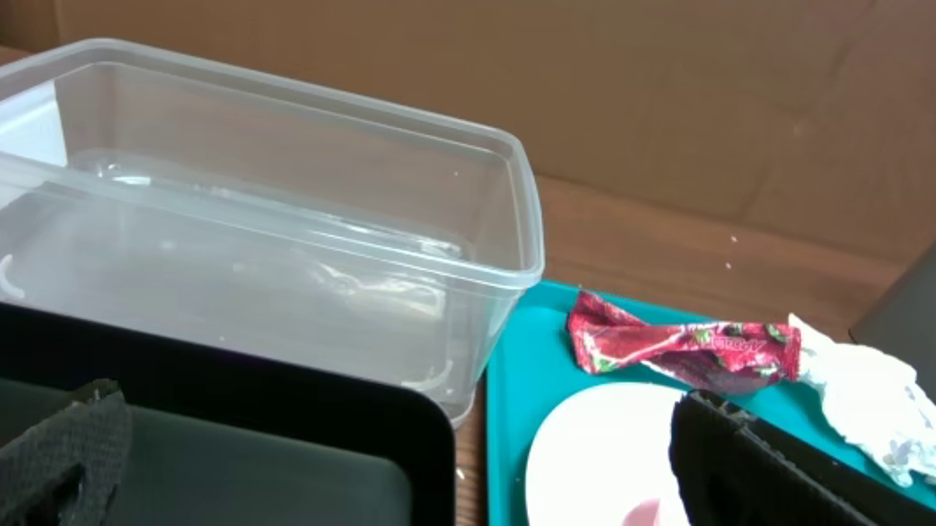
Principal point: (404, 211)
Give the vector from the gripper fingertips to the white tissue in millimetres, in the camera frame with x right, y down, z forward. [291, 87, 248]
